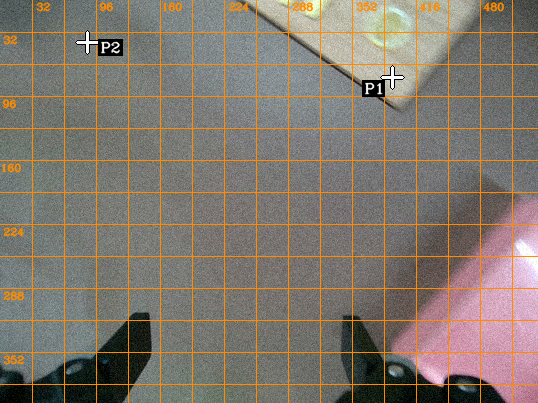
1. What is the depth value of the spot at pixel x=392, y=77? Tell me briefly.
The camera is 487 mm from the spot at pixel x=392, y=77.
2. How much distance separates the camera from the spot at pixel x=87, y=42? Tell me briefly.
Roughly 608 mm from the viewpoint.
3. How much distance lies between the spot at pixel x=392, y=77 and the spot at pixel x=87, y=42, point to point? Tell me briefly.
555 mm
